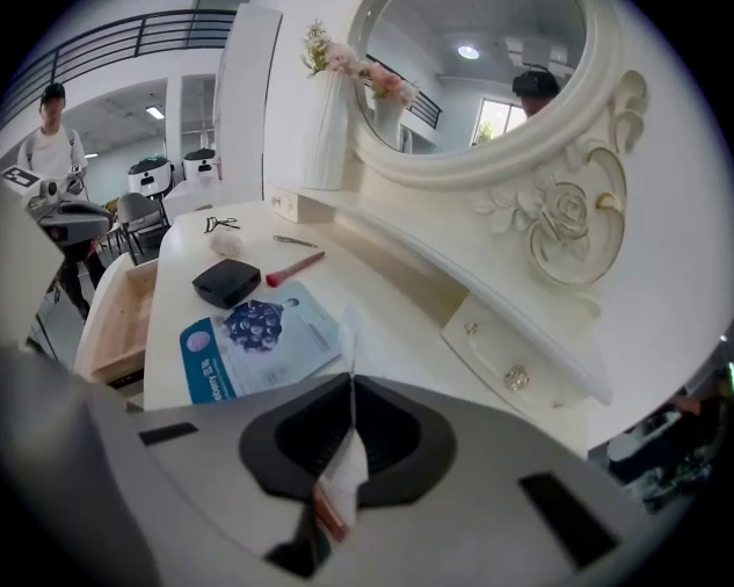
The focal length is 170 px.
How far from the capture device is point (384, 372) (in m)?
0.155

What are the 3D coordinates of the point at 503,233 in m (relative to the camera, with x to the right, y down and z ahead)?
(0.187, -0.080, 0.200)

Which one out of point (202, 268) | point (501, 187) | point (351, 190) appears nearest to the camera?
point (501, 187)

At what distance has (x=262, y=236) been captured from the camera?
1.019 feet

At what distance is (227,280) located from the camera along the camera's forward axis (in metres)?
0.172

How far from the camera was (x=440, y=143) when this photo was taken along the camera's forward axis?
0.229 meters

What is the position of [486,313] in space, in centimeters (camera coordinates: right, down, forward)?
(11.5, 2.0, 15.2)

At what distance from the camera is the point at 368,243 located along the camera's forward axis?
0.370 meters

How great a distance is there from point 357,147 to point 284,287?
0.314 metres

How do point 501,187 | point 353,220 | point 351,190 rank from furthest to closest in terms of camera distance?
point 353,220, point 351,190, point 501,187

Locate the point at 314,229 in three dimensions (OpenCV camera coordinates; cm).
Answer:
(-11.9, -14.8, 37.9)

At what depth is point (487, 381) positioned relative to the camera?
157 mm

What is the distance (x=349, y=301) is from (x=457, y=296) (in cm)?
17.8

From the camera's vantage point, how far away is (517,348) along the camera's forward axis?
13.1 centimetres

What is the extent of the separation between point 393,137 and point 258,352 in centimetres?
41.7

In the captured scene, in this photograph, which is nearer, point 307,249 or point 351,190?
point 307,249

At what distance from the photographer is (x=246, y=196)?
0.872m

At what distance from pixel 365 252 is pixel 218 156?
5.374 ft

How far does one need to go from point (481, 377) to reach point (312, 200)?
1.489 feet

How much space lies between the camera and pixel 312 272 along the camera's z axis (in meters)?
0.251

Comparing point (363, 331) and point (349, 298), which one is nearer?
point (363, 331)

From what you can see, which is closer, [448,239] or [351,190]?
[448,239]

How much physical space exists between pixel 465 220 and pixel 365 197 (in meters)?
0.203
